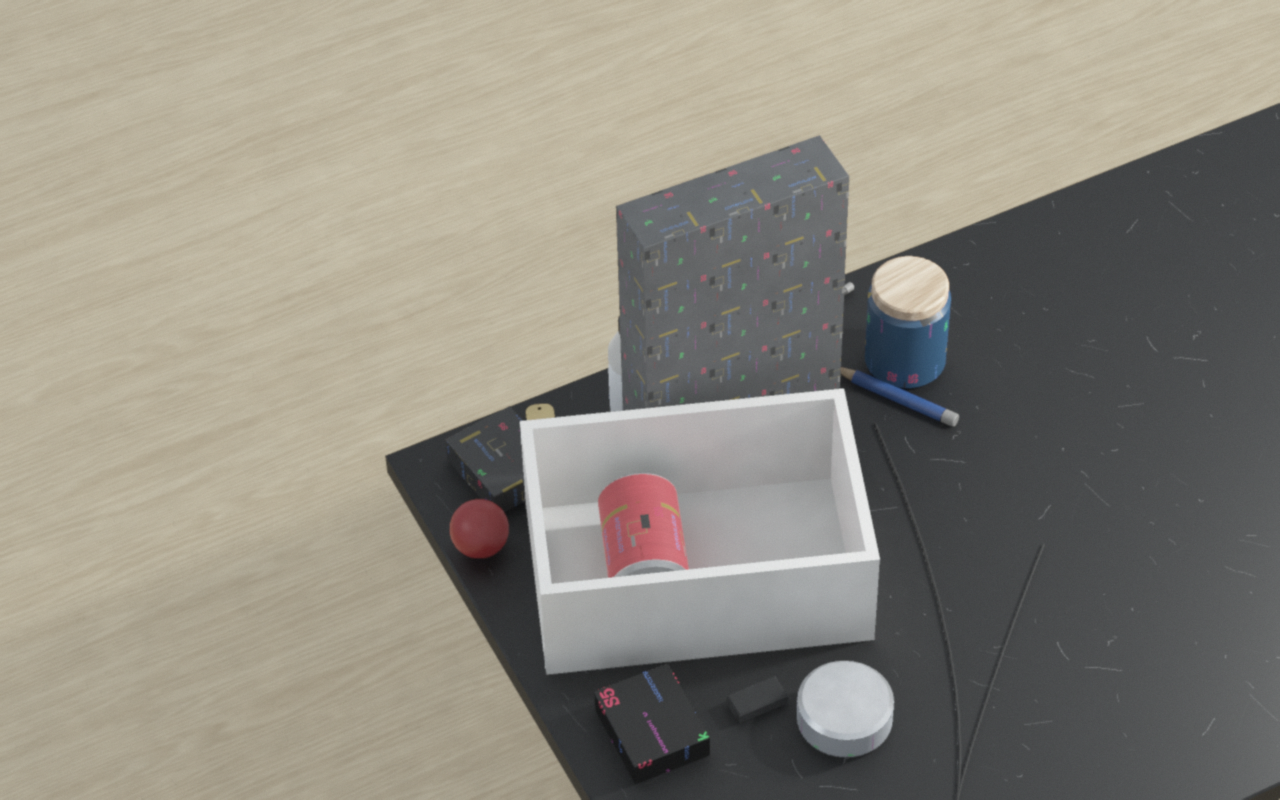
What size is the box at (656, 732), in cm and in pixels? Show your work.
True span ≈ 9.3 cm
Endpoints: (628, 679), (676, 767)
Apparent span = √((676 − 628)² + (767 − 679)²) = 100 px
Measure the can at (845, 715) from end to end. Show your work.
True span ≈ 8.8 cm
Endpoints: (845, 661), (845, 756)
Apparent span = 756 − 661 = 95 px
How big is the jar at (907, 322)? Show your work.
True span ≈ 12.9 cm
Endpoints: (903, 387), (912, 257)
Apparent span = √((912 − 903)² + (387 − 257)²) = 130 px
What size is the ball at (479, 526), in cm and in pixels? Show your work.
True span ≈ 5.3 cm
Endpoints: (479, 499), (479, 557)
Apparent span = 557 − 499 = 58 px
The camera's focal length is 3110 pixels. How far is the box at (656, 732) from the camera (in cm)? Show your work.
Depth = focal length × true span / apparent span = 3110 × 9.3 / 100 = 289.2 cm
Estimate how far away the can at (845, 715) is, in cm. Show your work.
Depth = focal length × true span / apparent span = 3110 × 8.8 / 95 = 288.1 cm
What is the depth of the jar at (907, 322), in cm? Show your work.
Depth = focal length × true span / apparent span = 3110 × 12.9 / 130 = 308.6 cm
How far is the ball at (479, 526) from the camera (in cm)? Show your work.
Depth = focal length × true span / apparent span = 3110 × 5.3 / 58 = 284.2 cm
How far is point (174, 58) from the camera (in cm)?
443.9
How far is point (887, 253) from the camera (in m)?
4.17
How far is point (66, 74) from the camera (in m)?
4.42
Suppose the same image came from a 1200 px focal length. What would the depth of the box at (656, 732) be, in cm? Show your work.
Depth = focal length × true span / apparent span = 1200 × 9.3 / 100 = 111.6 cm
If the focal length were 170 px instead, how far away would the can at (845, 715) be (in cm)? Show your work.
Depth = focal length × true span / apparent span = 170 × 8.8 / 95 = 15.7 cm
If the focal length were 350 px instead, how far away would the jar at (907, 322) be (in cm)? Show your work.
Depth = focal length × true span / apparent span = 350 × 12.9 / 130 = 34.7 cm
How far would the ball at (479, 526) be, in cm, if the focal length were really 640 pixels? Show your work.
Depth = focal length × true span / apparent span = 640 × 5.3 / 58 = 58.5 cm
